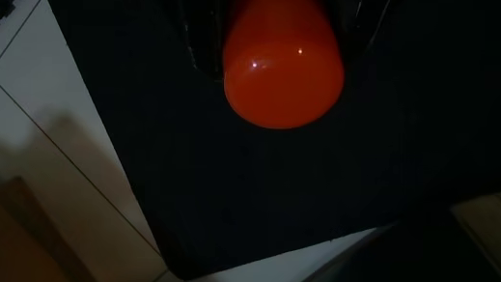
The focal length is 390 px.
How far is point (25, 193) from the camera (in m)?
0.82
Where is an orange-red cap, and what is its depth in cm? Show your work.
Position in the image: (281, 55)
Edge pixels: (226, 41), (336, 41)
Span in pixels = 336 - 226 = 110 px
Real span: about 2.2 cm
Depth = focal length * real span / span in pixels = 390 * 2.2 / 110 = 7.8 cm
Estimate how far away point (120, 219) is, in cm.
80.7
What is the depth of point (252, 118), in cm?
8.2
